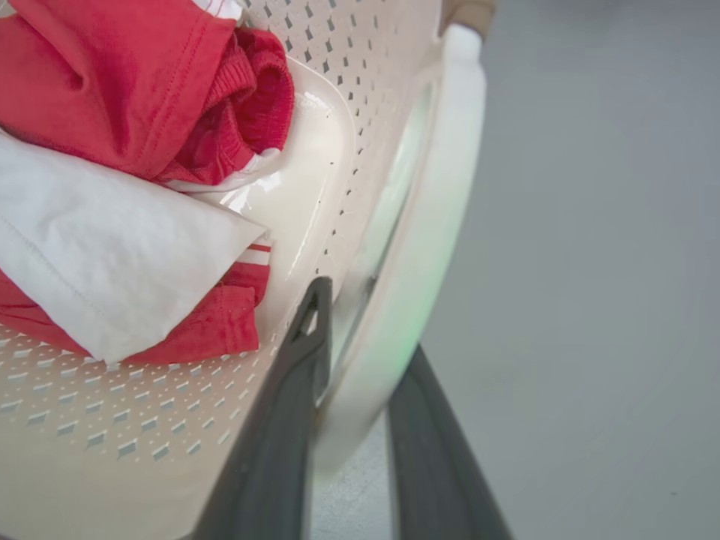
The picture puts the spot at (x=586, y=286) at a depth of 27.6 centimetres.
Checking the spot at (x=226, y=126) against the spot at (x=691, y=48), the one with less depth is the spot at (x=226, y=126).
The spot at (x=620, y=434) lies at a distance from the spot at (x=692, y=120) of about 23.9 centimetres.
